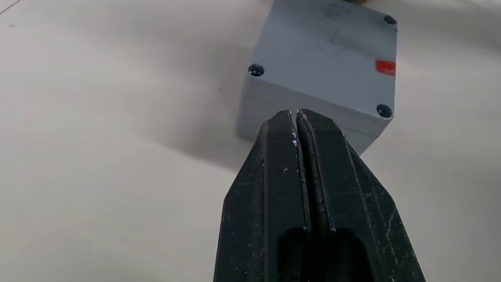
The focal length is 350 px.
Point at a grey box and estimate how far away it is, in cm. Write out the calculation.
Pixel: (324, 55)
Edge pixels: (253, 59), (393, 85)
Apparent size = sqrt((393 - 253)^2 + (85 - 59)^2) = 142 px
True size: about 6.8 cm
Depth = focal length * true size / apparent size = 350 * 6.8 / 142 = 16.8 cm
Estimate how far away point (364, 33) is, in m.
0.179
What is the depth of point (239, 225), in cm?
6.0
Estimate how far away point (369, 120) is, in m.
0.154
